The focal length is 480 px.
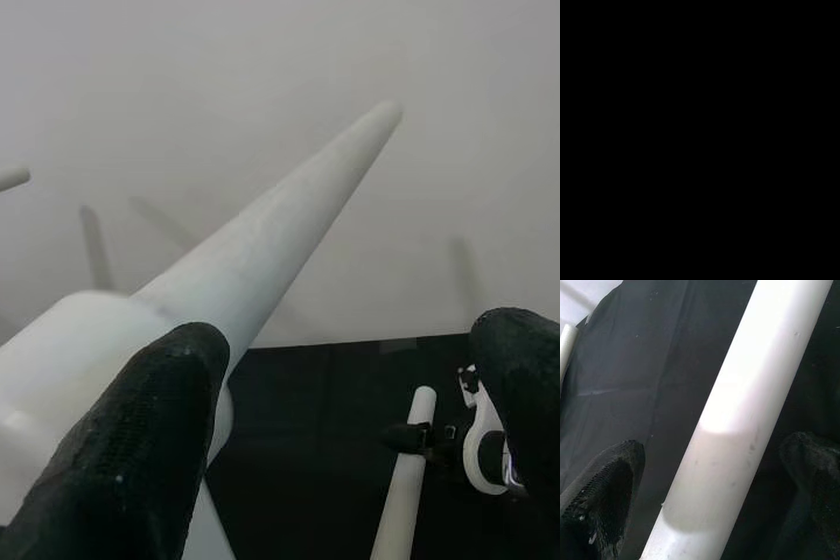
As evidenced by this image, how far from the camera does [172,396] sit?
0.075 m

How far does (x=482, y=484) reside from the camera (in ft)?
1.322

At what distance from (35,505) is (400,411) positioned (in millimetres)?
627

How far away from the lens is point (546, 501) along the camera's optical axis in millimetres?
69

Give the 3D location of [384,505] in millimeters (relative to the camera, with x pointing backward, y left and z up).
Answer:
(-512, -115, -246)

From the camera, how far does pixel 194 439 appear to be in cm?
7.8

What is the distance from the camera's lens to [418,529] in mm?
481

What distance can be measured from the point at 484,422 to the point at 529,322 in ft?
1.223

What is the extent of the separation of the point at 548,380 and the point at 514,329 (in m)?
0.015

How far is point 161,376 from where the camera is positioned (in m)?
0.076

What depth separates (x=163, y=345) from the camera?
0.086m

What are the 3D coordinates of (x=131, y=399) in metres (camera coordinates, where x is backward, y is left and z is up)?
(-0.071, 0.021, -0.017)

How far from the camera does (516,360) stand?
7.9cm

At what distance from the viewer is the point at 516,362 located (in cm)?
7.8

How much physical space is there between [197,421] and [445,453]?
42.4 cm

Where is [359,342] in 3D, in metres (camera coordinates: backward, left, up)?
(-0.799, -0.136, -0.106)

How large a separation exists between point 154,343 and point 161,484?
1.11 inches
